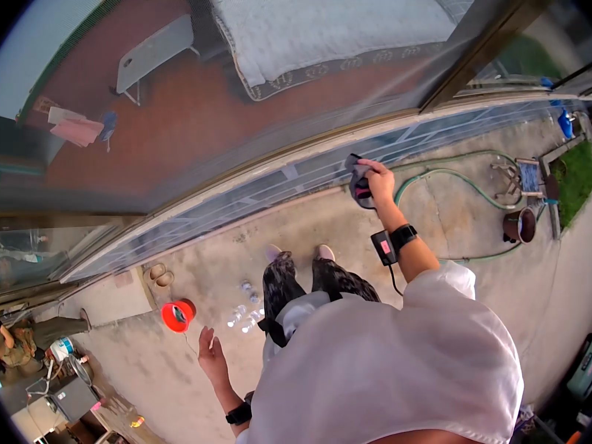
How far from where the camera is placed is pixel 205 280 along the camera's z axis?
4.524ft

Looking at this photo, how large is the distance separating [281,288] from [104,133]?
72.20 inches

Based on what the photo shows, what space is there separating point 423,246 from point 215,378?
1.666ft

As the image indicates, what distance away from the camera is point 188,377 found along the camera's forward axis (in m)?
1.454

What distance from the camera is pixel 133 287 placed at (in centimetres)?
137.6

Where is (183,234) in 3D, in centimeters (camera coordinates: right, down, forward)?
(-68.5, 7.3, 126.2)

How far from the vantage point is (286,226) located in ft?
4.373

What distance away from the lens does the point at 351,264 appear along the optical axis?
133.7 cm

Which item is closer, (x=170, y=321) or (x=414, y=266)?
(x=414, y=266)

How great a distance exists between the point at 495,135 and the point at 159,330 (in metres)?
3.061

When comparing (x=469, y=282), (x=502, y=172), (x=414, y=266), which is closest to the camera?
(x=469, y=282)

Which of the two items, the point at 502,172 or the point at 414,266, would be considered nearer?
the point at 414,266

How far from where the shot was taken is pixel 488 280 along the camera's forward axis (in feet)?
3.781

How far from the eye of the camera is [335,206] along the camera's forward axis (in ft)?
4.235

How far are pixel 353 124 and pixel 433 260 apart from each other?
369 millimetres

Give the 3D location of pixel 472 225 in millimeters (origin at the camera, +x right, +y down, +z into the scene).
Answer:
(1200, 20, 1208)

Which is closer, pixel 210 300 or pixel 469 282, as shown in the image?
pixel 469 282

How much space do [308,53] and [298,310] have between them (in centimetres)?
102.1

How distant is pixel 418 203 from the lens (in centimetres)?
122.8

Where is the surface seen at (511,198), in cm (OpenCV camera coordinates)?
(163.1, -18.5, 113.9)

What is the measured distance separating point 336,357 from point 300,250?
1.100 metres

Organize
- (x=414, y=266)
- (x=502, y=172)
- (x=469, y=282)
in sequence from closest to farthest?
(x=469, y=282) < (x=414, y=266) < (x=502, y=172)

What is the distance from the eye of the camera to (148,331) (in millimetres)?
1406
